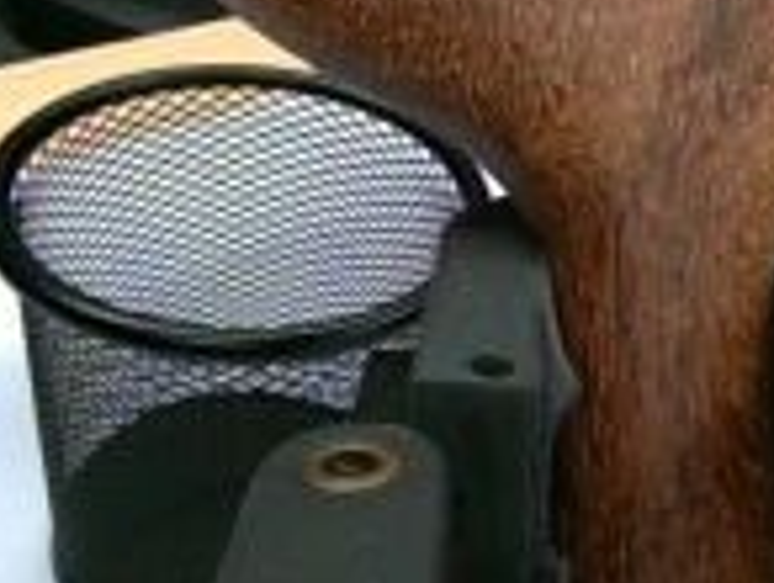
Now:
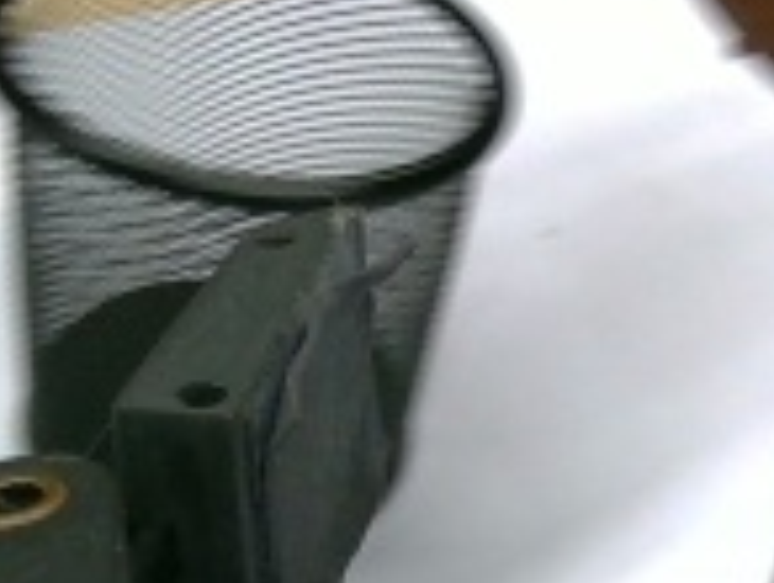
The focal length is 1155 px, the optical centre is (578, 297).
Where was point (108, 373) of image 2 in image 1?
[121, 509]
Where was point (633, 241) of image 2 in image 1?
hidden
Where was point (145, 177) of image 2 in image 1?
[141, 337]
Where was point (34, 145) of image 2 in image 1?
[42, 310]
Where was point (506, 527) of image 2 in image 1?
out of view
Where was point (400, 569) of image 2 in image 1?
out of view
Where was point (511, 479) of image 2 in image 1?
hidden
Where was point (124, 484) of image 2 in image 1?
on the gripper
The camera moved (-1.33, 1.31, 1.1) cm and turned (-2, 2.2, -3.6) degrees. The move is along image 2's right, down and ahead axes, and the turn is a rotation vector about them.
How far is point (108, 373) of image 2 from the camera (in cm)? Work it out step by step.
Match in image 1: (121, 509)
Lens distortion: small
With the camera's turn undone = (121, 509) rotated by (2, -2.2, 3.6) degrees = (60, 440)
Disparity in y = 440 - 373 = 67 px
Pixels from centre = 440 - 297 = 143 px
Depth = (focal length × move down - pixels from centre × move ahead) / disparity = (1155 × 1.31 - 143 × 1.1) / 67 = (1513.05 - 157.3) / 67 = 1355.75 / 67 = 20.2 cm
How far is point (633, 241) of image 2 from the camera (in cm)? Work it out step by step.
Match in image 1: hidden, so can't triangulate
Depth ≈ 35.0 cm
